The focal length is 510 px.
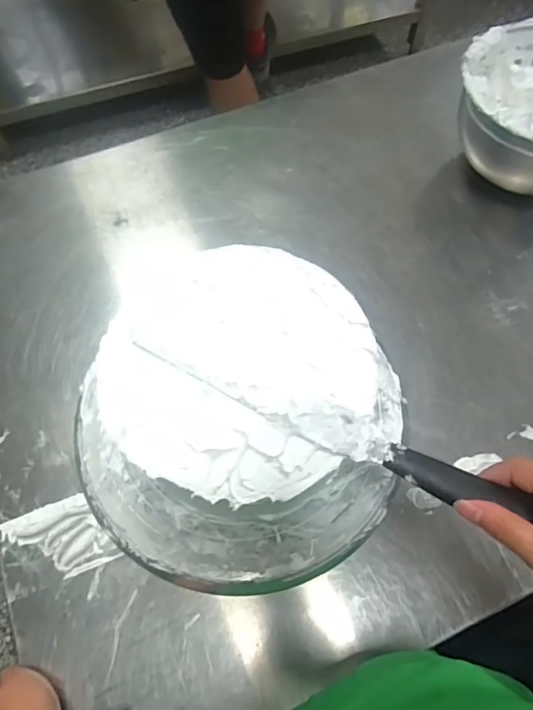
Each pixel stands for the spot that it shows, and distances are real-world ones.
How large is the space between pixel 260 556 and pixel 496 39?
2.333ft

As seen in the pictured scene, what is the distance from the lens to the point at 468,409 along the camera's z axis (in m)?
0.59

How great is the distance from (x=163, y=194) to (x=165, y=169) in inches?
2.09

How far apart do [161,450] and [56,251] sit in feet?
1.56

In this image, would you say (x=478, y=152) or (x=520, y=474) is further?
(x=478, y=152)

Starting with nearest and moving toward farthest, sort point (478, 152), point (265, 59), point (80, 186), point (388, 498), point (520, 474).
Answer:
point (520, 474), point (388, 498), point (478, 152), point (80, 186), point (265, 59)

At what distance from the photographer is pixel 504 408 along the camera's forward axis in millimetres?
596

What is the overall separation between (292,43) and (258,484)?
2167 mm

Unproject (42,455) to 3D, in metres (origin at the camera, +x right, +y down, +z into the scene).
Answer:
(-0.255, 0.114, 0.579)

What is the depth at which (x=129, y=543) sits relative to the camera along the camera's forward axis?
0.41 metres

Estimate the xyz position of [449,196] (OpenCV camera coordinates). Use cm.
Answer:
(26.8, -23.2, 74.2)

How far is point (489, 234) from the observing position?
0.72 meters

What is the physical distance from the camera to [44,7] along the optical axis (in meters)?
2.24

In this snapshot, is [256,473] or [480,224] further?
[480,224]

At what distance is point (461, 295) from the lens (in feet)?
2.17

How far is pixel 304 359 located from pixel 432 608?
315mm

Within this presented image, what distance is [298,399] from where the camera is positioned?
1.150 feet

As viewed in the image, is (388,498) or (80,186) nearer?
(388,498)

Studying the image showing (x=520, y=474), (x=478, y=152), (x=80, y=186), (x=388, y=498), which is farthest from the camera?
(x=80, y=186)

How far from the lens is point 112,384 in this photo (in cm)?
36.1

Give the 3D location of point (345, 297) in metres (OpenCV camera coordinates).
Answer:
(0.061, -0.045, 0.392)

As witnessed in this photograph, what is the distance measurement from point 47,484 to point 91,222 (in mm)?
372

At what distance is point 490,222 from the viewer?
72.8 centimetres
